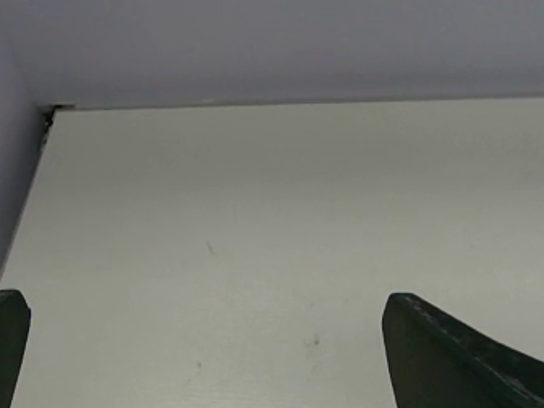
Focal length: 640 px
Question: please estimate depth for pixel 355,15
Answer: 63.0cm from the camera.

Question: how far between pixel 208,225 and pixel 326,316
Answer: About 14.4cm.

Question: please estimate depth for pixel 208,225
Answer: It's 59.0cm away.

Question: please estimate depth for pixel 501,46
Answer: 65.3cm from the camera.

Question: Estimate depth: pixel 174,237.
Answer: It's roughly 58.4cm from the lens.

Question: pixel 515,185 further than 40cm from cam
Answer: yep

